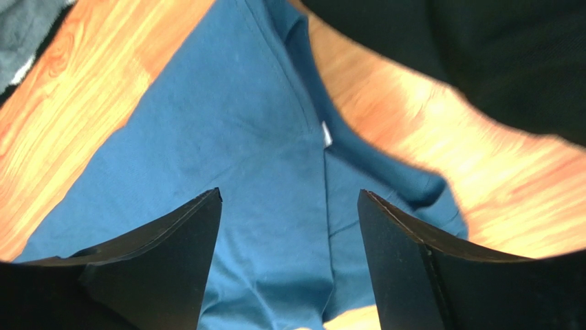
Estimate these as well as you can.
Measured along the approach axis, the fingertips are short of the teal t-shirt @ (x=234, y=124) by 0.077 meters.
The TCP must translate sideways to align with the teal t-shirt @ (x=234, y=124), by 0.040 meters to the left.
